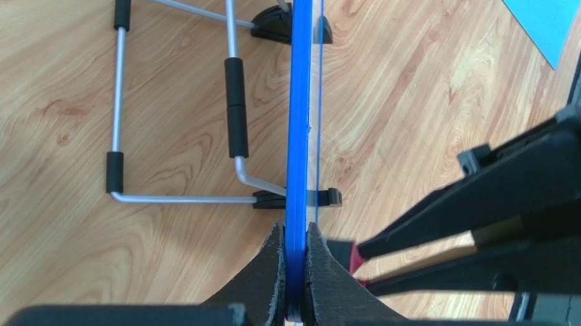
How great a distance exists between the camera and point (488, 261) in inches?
6.22

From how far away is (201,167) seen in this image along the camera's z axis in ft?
0.996

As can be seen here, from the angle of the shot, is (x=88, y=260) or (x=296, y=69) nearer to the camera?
(x=296, y=69)

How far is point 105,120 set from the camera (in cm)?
27.7

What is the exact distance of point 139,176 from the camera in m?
0.280

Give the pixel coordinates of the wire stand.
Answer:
(234, 105)

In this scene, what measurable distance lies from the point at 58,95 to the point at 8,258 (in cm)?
10.5

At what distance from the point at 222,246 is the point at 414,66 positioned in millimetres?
303

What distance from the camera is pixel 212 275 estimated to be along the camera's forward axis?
0.289 m

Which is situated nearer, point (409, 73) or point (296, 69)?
point (296, 69)

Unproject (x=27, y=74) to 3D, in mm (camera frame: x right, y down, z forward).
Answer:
(-165, -56, 260)

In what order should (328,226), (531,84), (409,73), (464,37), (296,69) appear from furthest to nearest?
1. (531,84)
2. (464,37)
3. (409,73)
4. (328,226)
5. (296,69)

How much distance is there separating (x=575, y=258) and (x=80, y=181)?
0.869ft

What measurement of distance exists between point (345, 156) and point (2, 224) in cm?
26.3

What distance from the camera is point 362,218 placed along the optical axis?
37.0 centimetres

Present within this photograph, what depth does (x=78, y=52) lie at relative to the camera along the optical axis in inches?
10.98

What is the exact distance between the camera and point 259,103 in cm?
34.3

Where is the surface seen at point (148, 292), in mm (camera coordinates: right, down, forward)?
(-93, 86, 265)
